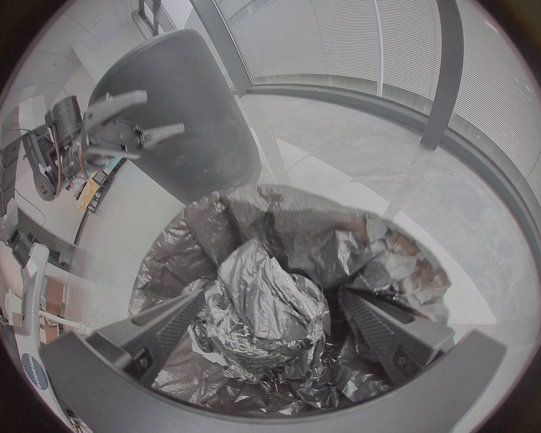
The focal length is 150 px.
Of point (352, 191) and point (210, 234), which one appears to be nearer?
point (210, 234)

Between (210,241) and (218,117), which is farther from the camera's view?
(218,117)

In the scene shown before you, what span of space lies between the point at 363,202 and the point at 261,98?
1137mm

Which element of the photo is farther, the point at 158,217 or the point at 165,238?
the point at 158,217

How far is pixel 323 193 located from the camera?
0.376 metres

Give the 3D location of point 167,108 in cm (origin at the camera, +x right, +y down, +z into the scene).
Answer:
(-18.3, -19.4, 18.7)

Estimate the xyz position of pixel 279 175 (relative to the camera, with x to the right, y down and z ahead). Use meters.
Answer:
(0.030, -0.136, 0.464)

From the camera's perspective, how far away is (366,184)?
344 millimetres

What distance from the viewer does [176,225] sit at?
13.8 cm

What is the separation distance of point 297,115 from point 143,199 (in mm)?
1073

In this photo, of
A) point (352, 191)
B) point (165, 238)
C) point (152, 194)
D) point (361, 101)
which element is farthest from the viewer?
point (152, 194)

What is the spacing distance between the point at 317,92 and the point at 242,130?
639 mm

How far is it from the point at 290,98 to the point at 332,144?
61.5 cm

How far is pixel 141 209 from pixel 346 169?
1078 mm

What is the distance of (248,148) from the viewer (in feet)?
1.272

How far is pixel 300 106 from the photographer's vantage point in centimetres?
68.5

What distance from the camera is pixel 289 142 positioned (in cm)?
53.8

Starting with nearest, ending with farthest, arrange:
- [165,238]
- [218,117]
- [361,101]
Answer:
[165,238]
[218,117]
[361,101]

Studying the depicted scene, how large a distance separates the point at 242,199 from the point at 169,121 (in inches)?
9.73

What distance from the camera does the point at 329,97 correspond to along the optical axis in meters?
0.601

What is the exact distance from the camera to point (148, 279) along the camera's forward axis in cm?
12.1

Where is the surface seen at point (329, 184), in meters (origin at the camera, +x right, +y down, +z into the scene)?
(0.166, -0.091, 0.384)

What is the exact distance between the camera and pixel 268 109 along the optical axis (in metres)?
0.785
